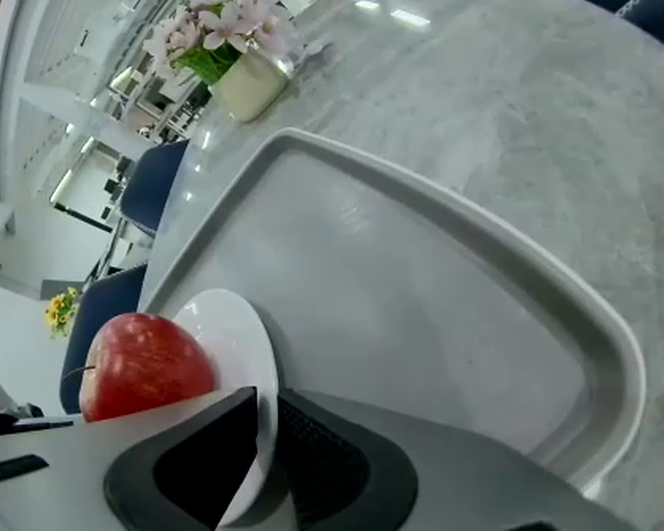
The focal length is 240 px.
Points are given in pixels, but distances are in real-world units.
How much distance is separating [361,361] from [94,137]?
3.210 meters

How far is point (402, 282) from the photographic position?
11.1 cm

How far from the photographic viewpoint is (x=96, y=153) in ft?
11.994

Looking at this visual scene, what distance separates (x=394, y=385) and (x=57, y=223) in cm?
618.6

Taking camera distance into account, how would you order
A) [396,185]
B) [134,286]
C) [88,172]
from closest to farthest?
[396,185] < [134,286] < [88,172]

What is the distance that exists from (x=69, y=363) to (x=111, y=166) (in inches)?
263.03

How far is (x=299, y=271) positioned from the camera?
14.4 cm

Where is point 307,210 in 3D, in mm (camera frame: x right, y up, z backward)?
(-16, 37, -159)

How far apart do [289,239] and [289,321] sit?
0.056m

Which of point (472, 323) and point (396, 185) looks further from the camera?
point (396, 185)

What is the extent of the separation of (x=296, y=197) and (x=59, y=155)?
246.89 inches

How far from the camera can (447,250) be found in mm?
103

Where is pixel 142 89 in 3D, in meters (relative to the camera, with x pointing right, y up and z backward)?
(-1.780, 1.852, -1.609)

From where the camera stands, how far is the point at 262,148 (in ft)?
0.627

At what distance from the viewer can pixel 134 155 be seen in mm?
1930

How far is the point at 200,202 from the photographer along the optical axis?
0.307 meters

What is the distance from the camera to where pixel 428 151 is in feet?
0.478

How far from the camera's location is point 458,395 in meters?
0.084

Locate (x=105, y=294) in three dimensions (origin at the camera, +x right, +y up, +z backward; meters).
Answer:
(-0.451, -0.059, -0.343)

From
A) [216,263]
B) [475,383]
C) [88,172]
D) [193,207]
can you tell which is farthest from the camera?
[88,172]

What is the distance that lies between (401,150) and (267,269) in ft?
0.398

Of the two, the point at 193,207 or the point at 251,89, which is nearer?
the point at 251,89
